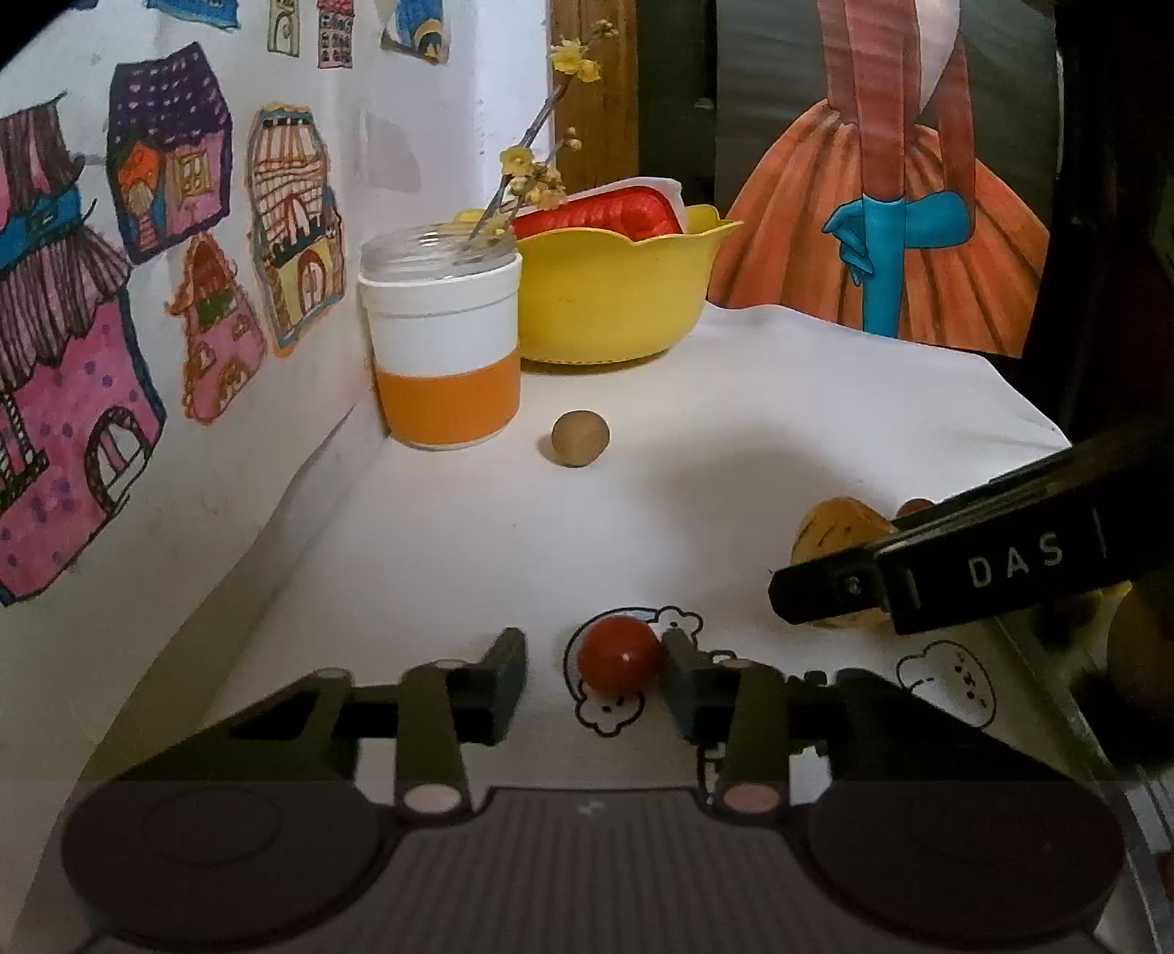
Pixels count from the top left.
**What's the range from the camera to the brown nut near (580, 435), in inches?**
10.1

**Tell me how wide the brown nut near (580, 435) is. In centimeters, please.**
2.8

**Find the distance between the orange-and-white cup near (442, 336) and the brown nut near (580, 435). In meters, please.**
0.081

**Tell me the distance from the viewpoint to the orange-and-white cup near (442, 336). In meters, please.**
0.238

